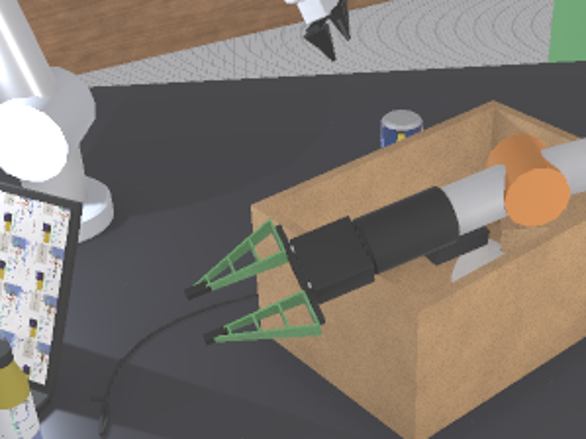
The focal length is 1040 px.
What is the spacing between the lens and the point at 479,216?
0.808 m

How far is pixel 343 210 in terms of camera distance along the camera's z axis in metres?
1.207

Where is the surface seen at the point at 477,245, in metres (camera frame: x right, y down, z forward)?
(0.211, 0.030, 1.180)

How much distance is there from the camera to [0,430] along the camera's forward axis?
101.2 centimetres

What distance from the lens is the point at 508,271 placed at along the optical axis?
1.020m

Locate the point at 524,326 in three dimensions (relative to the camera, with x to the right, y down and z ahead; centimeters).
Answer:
(24.4, 11.2, 108.2)

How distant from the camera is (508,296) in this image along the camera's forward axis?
3.409 ft

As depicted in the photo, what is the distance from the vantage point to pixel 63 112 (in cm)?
132.6

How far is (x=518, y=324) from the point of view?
42.23 inches

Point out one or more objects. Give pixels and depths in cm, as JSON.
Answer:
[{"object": "bottle", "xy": [8, 400], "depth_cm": 99.3}]

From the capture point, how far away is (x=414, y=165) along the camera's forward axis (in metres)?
1.255
